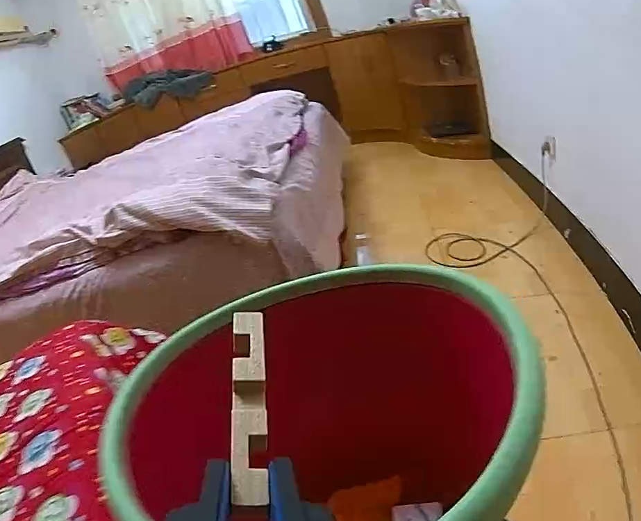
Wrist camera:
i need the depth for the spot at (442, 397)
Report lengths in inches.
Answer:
12.0
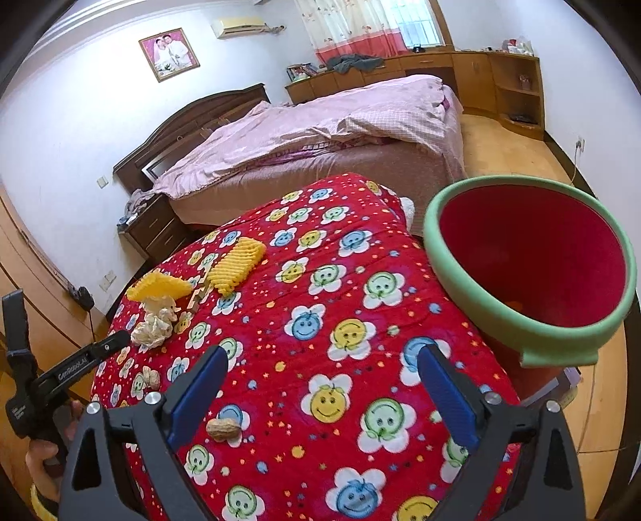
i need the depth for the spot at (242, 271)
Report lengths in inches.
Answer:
11.1
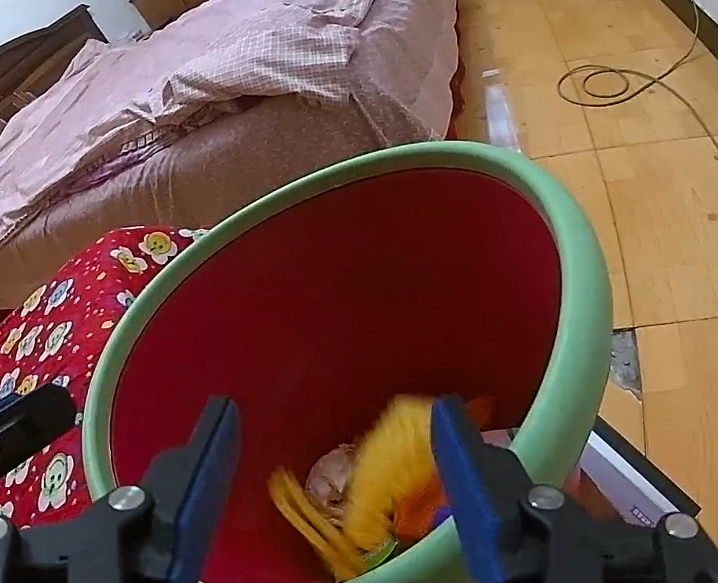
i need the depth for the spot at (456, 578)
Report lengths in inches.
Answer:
4.4
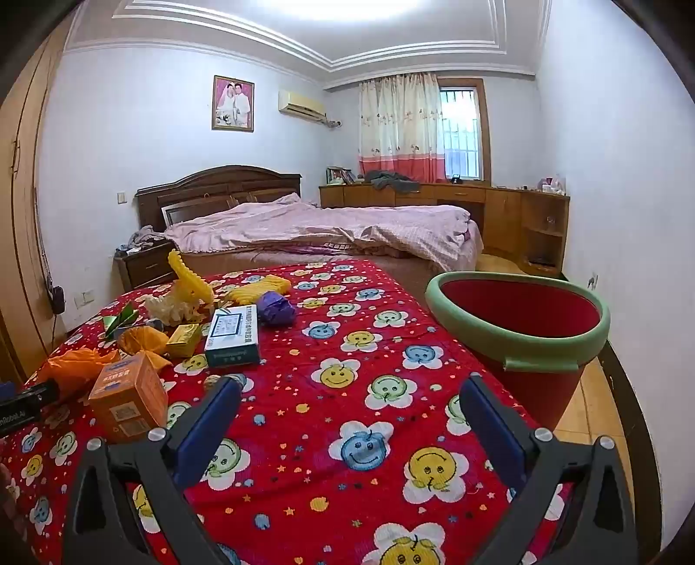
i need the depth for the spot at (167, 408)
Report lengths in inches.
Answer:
6.2
